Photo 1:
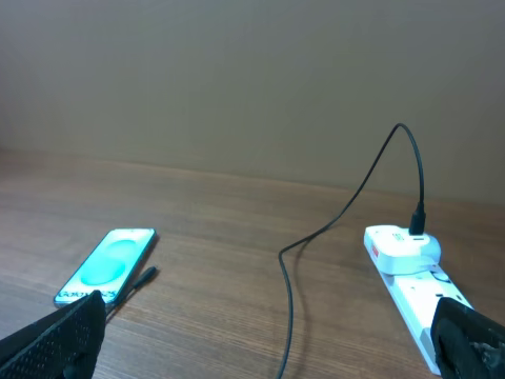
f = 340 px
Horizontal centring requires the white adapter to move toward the left.
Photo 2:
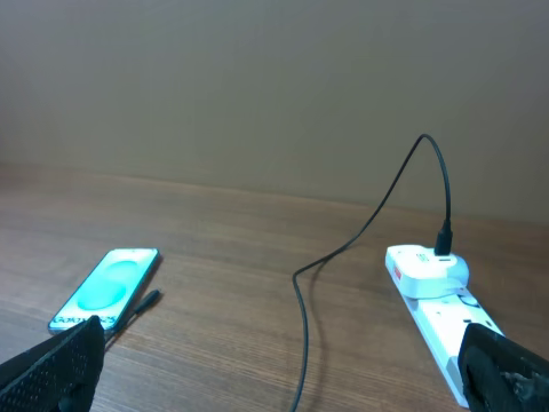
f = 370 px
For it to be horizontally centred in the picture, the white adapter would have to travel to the left.
